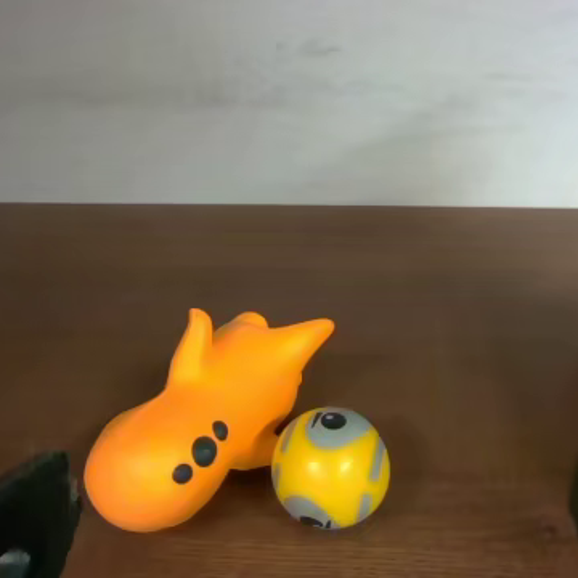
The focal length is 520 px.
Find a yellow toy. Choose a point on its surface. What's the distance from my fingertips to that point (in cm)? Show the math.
Where the fingertips would meet: pixel (323, 474), depth ≈ 9.5 cm
Yellow toy: pixel (329, 464), depth ≈ 23.9 cm
Forward = object depth − fingertip depth = 23.9 − 9.5 = 14.4 cm
Right of the fingertips ≈ 0.2 cm
Down from the fingertips ≈ 4.7 cm
Total distance = √(forward² + right² + down²) = √(14.4² + 0.2² + 4.7²) = 15.1 cm
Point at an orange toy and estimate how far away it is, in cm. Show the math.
Location: (196, 434)
Opposite edges: (125, 529), (272, 330)
Apparent size = √((272 − 125)² + (529 − 330)²) = 247 px
Real size ≈ 12.6 cm
Depth = focal length × real size ÷ apparent size = 520 × 12.6 ÷ 247 = 26.5 cm
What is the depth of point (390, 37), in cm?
52.0
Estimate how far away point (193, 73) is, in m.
0.545
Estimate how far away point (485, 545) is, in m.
0.256
